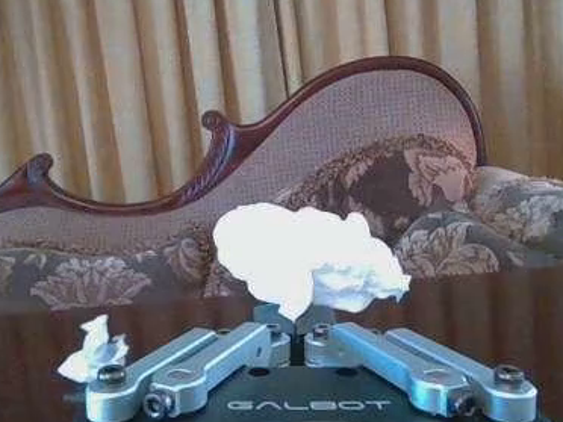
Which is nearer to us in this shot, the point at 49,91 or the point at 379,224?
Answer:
point at 379,224
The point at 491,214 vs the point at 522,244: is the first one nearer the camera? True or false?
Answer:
False
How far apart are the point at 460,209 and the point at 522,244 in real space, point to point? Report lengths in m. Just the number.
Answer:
0.27
